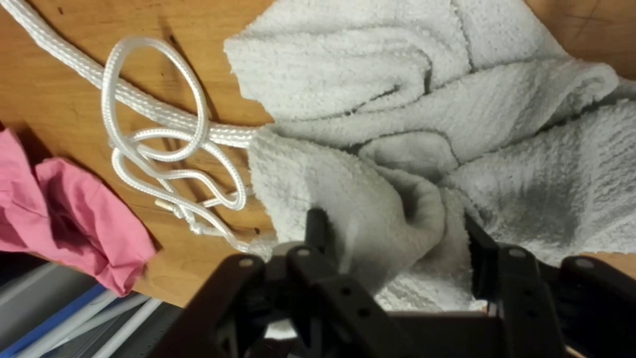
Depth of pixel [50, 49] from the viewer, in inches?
~10.0 inches.
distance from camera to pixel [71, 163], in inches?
~13.2 inches.
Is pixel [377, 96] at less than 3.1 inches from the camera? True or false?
False.
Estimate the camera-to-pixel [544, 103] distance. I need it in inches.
~5.2 inches.
